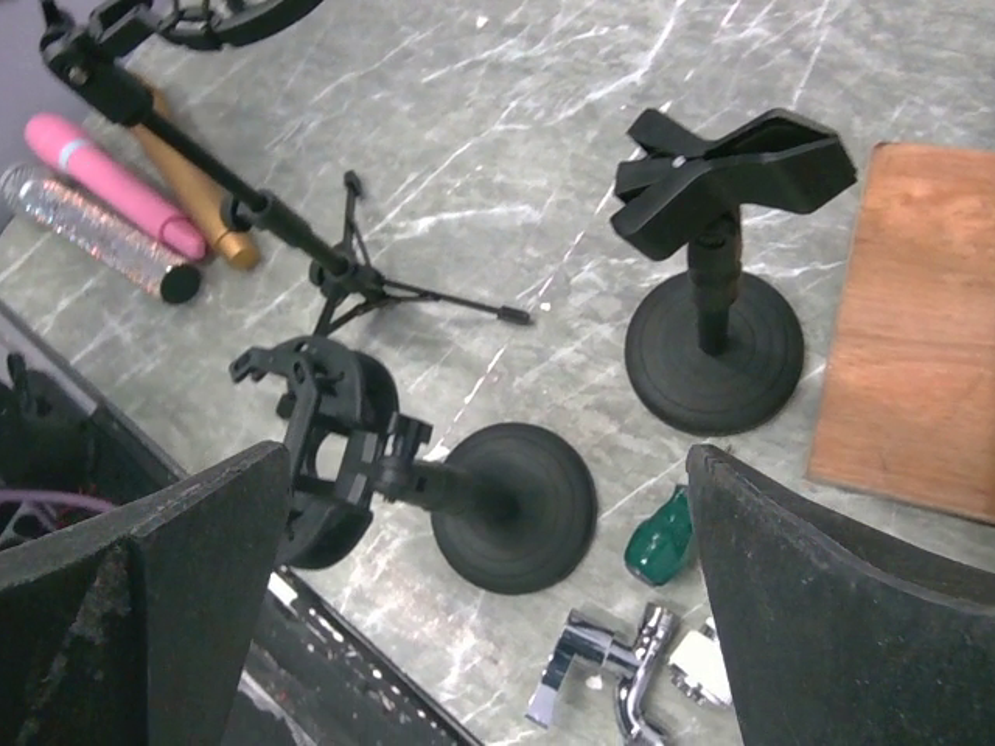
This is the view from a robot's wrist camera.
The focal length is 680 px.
[request] When the wooden board located at x=916, y=418 is dragged toward the photo's centre, which side of it leads, left or right?
[reply] left
[request] Of left or right, which half of the picture lacks the wooden board located at x=916, y=418?
[reply] left
